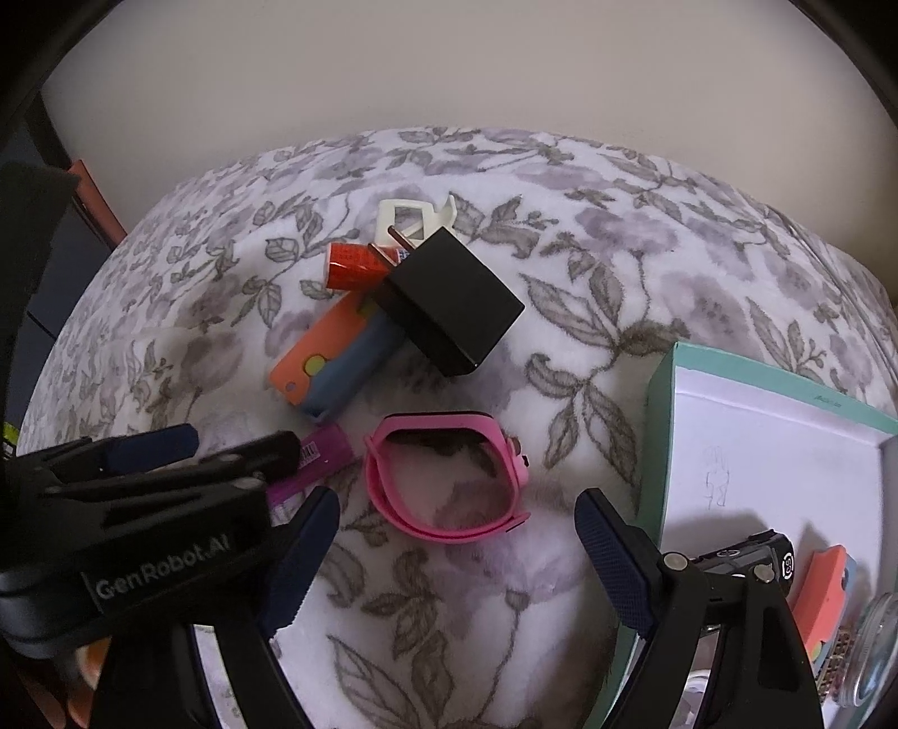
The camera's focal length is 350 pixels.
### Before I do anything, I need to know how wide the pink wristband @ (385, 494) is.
5.9 centimeters

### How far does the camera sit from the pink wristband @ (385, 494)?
12.3 centimeters

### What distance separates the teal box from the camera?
11.6 centimeters

